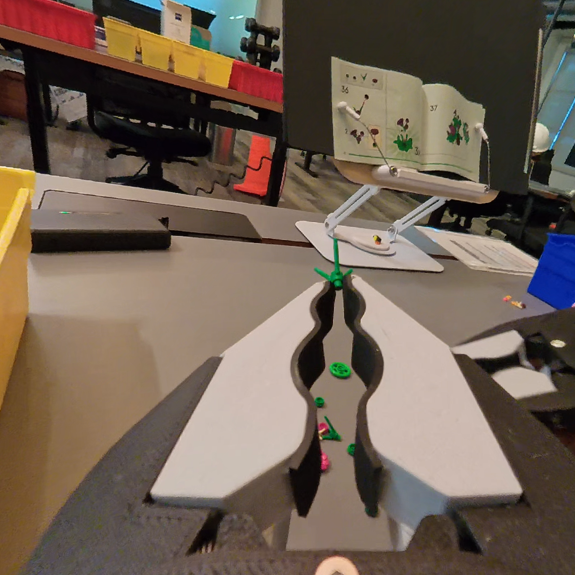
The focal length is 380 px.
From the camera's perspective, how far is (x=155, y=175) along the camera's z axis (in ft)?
7.33

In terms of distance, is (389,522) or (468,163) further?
(468,163)

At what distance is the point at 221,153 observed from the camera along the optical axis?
3.99 metres

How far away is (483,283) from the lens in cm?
60.4

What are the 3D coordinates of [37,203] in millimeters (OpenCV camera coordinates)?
(-280, -91, 503)

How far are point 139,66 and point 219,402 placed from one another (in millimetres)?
1620

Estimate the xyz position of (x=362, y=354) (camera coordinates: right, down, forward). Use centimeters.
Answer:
(2.1, 1.9, 10.2)

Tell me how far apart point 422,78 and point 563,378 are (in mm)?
435

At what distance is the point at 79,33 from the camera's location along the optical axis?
1.46m

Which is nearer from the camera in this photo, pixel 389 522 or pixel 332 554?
pixel 332 554

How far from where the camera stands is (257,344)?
0.10 meters

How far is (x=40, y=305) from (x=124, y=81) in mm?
1587

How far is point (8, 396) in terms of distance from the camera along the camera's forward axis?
0.24 meters

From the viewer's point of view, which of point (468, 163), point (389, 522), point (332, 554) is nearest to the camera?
point (332, 554)

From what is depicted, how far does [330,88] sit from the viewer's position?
1.404 ft

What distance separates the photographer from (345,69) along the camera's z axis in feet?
1.43

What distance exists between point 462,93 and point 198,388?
1.909ft
